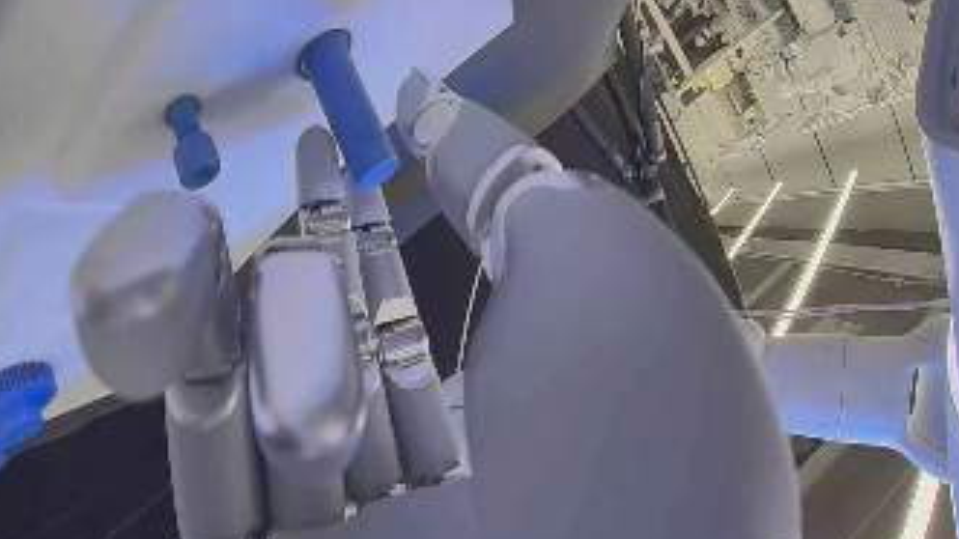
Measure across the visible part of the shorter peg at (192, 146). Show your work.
True span ≈ 2.3 cm
Endpoints: (178, 96), (204, 186)
Apparent span = sqrt((204 - 178)^2 + (186 - 96)^2) = 94 px
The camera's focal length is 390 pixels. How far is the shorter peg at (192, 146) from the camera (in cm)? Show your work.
Distance from the camera = focal length * true span / apparent span = 390 * 2.3 / 94 = 9.5 cm
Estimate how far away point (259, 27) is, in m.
0.097
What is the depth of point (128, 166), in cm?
9.5
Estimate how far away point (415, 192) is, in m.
0.433
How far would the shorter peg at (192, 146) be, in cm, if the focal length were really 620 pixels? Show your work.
Distance from the camera = focal length * true span / apparent span = 620 * 2.3 / 94 = 15.2 cm
